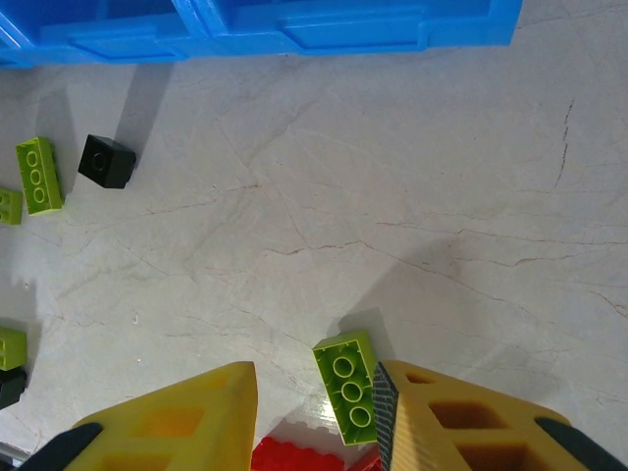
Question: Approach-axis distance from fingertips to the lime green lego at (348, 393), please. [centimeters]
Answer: 10.3 cm

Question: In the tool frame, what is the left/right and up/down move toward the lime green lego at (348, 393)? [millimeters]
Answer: right: 22 mm, down: 120 mm

